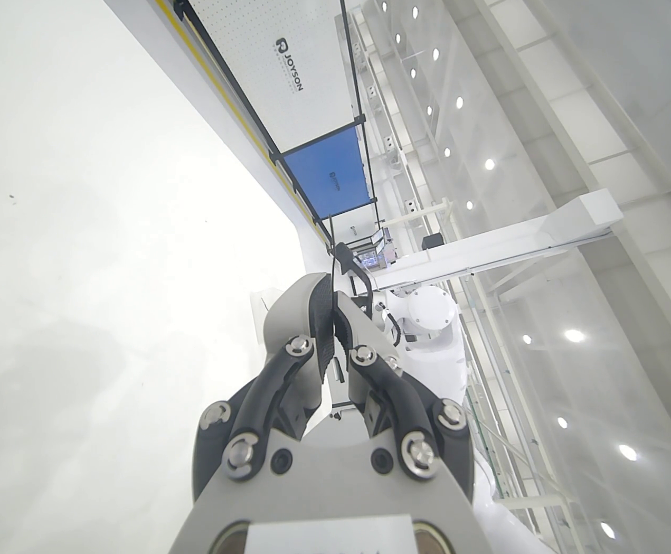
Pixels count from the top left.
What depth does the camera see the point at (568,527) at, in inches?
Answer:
112.2
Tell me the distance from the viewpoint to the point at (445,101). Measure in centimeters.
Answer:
405.3
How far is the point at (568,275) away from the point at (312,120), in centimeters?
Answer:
315.8
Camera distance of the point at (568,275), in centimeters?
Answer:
271.5
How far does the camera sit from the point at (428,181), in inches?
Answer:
182.8
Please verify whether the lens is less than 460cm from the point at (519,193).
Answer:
Yes
